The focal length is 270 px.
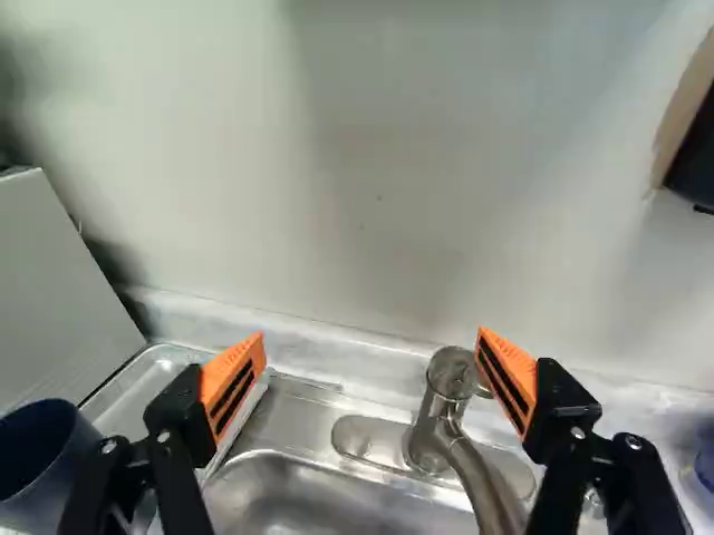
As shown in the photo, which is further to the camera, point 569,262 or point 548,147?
point 569,262

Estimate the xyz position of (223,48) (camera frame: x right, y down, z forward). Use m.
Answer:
(-0.134, -0.215, 0.245)

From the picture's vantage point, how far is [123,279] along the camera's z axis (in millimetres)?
482

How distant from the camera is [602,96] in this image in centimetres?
20.3

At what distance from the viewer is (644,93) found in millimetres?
195

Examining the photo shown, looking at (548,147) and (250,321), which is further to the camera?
(250,321)

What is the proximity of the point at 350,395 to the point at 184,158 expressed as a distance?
1.301 feet

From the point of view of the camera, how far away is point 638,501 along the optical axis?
8.0 cm

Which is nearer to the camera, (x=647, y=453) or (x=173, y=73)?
(x=647, y=453)

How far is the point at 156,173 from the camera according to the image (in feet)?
1.11

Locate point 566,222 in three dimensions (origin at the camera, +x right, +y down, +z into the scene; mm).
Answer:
(196, -55, 261)

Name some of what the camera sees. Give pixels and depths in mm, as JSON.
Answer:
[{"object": "faucet", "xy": [450, 383], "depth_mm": 248}, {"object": "tray", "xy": [150, 383], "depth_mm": 434}]

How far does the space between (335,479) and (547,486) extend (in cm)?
33.0

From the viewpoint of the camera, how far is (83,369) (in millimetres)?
364

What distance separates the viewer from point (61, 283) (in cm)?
32.5

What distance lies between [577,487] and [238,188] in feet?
1.23

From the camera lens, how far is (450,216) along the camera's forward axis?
28.4 cm

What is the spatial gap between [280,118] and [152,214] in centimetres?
25.7
